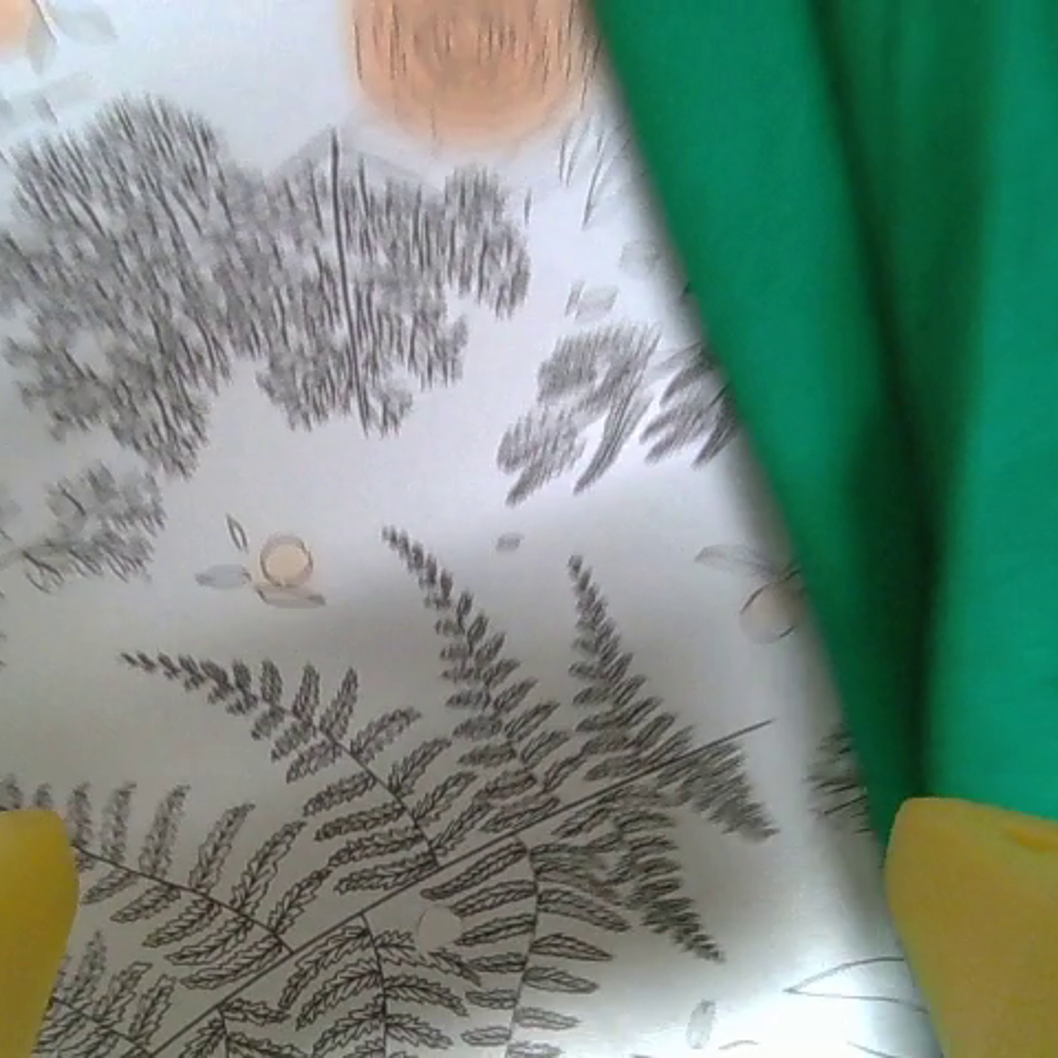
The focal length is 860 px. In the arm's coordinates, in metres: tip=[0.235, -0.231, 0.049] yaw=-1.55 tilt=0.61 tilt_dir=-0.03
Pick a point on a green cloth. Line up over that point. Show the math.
Green cloth: at (907, 188)
Going straight down, the gripper lands at: (470, 799)
Error right in the image: about 0.069 m
Error up in the image: about 0.091 m
Image right, in the arm's axes = (cos(yaw), sin(yaw)) = (cos(-1.55), sin(-1.55)) = (0.021, -1.000)
Image up, in the arm's axes = (-sin(yaw), cos(yaw)) = (1.000, 0.021)
Move = error right * image right + error up * image up = 0.069 * (0.021, -1.000) + 0.091 * (1.000, 0.021) = (0.092, -0.067) m
Target = tip + move = (0.235, -0.231) + (0.092, -0.067) = (0.327, -0.298) m
Distance to move = sqrt(0.092^2 + (-0.067)^2) = 0.114 m
Lined up before moving (within 0.02 m)? 0.114 >= 0.02, so no
